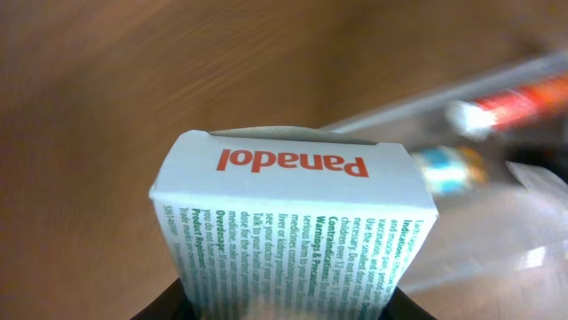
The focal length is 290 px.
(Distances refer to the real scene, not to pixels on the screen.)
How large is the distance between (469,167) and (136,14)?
1.269 ft

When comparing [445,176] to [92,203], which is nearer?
[445,176]

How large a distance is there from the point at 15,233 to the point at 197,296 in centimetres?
40.3

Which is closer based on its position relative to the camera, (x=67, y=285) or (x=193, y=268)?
(x=193, y=268)

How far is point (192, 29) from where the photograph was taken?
0.303m

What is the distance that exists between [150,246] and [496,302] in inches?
15.13

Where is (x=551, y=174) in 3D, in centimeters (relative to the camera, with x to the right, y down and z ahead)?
(27.3, 1.4, 29.2)

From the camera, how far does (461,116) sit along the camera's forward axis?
0.290 metres

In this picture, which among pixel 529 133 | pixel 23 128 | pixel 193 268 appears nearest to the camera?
pixel 193 268

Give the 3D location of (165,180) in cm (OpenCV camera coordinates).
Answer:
(-2.2, 0.4, 5.3)

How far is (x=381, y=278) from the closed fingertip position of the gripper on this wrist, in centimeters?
4.4

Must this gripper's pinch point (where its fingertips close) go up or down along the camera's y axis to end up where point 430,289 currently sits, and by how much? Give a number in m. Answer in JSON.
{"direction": "down", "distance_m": 0.105}

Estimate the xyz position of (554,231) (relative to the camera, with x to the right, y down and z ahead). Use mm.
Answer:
(280, 73, 297)

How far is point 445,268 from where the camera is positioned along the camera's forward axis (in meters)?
0.307

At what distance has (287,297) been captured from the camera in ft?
0.207

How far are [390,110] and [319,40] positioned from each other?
0.104m

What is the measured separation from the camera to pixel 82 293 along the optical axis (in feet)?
1.096

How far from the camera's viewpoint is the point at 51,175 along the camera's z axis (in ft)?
1.066

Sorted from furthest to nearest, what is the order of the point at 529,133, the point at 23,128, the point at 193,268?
the point at 23,128 → the point at 529,133 → the point at 193,268

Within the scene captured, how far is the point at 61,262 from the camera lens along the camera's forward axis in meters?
0.333

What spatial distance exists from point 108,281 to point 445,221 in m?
0.382

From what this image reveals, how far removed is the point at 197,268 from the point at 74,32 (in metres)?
0.366

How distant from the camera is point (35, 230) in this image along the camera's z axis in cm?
33.1

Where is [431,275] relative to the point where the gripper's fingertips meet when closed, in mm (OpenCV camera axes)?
(159, 89, 213)

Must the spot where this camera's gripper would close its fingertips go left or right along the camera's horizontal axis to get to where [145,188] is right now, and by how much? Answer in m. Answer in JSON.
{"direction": "left", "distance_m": 0.154}

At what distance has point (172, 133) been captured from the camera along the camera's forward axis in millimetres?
313
